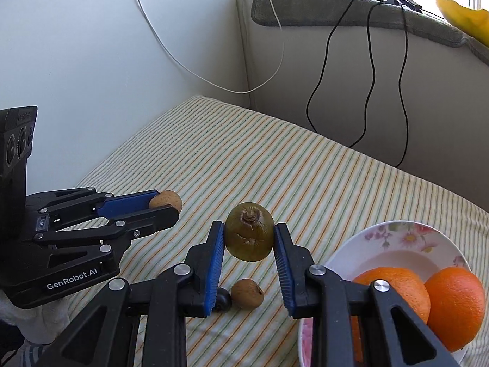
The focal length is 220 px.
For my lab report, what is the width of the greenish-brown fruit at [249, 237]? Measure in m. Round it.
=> 0.03 meters
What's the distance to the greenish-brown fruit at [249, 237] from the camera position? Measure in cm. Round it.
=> 11 centimeters
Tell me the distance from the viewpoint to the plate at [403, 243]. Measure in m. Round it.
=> 0.15 meters
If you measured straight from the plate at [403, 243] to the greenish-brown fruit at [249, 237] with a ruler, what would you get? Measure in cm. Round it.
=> 15 centimeters
